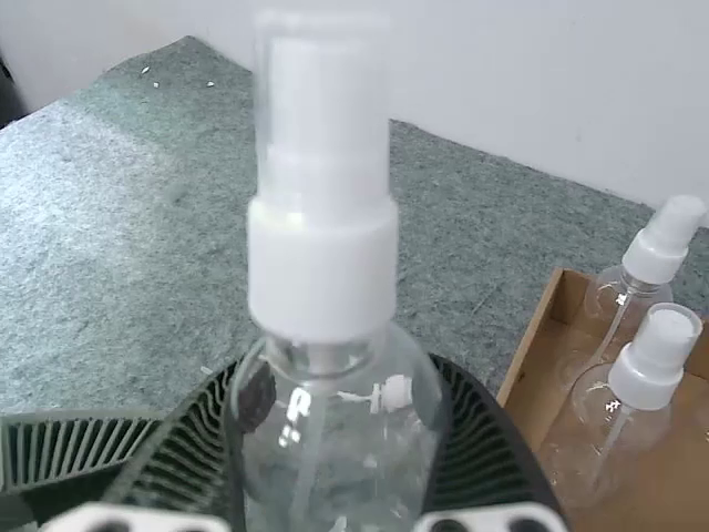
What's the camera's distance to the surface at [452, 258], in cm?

38.0

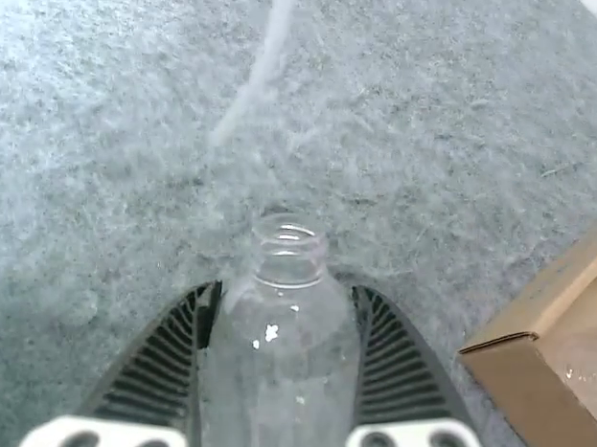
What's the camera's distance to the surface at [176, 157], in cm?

21.5

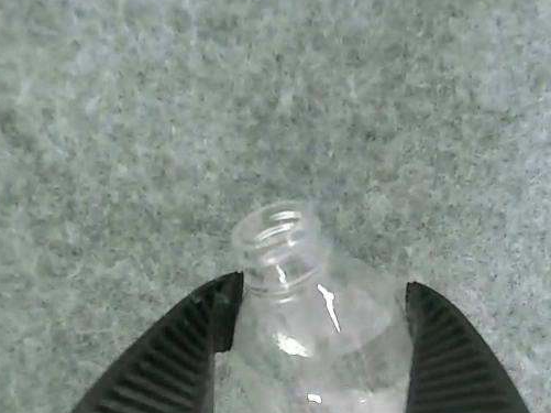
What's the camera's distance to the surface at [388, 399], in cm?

14.3

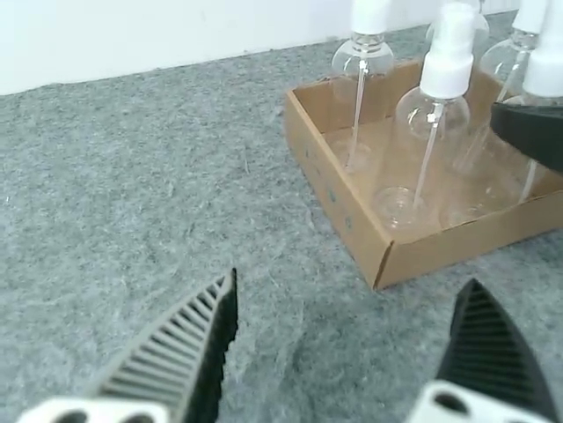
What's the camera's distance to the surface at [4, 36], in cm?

35.6

